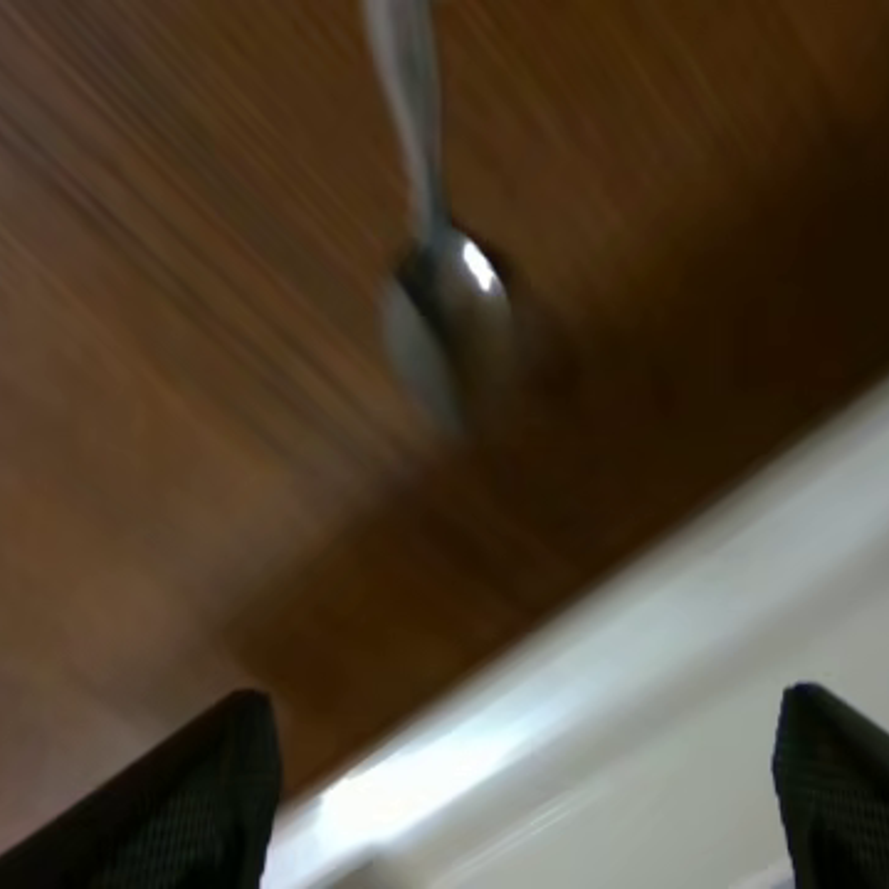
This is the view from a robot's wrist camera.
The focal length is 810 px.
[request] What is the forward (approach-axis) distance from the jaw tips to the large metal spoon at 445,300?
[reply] 4.1 in.
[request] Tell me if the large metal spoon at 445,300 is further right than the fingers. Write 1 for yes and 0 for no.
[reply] 0
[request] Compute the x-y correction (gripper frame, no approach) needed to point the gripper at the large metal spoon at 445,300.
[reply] Left 0.7 in and up 0.9 in.
